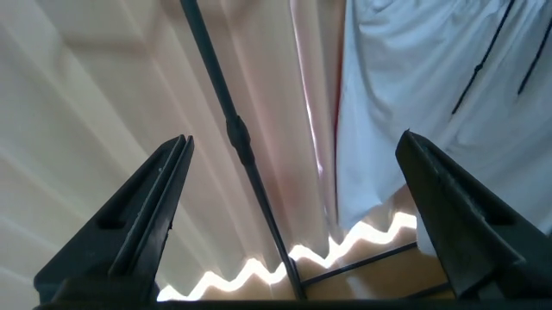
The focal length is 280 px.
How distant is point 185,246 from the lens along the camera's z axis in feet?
3.240

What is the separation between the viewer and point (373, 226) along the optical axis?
42.89 inches

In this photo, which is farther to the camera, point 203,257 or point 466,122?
point 203,257

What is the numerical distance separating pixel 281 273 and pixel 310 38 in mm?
901

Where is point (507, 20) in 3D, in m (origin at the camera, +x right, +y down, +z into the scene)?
(0.333, -0.188, 0.390)

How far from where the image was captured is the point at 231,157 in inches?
27.22

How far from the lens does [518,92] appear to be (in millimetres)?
433

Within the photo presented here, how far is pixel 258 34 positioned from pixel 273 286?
0.925 metres

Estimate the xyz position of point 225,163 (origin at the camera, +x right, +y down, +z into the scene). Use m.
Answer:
(-0.112, 0.022, 0.697)

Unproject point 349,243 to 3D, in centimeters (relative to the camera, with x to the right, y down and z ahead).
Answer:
(31.6, 35.7, 112.1)

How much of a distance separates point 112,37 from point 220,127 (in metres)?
0.258

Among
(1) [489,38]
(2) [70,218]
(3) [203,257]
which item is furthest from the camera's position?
(3) [203,257]

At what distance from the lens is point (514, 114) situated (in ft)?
1.498

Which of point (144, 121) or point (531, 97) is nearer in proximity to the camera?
point (531, 97)

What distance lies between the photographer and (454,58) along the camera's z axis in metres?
0.456

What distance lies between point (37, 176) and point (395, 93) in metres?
0.785

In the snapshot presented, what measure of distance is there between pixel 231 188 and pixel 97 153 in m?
0.331

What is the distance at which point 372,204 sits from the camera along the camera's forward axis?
784 millimetres

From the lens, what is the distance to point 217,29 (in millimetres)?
531

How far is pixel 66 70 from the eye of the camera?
0.485 m

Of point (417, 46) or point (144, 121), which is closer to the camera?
point (417, 46)

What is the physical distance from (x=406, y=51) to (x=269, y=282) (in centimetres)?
95.0

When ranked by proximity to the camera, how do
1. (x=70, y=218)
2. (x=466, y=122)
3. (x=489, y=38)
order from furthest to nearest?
1. (x=70, y=218)
2. (x=466, y=122)
3. (x=489, y=38)
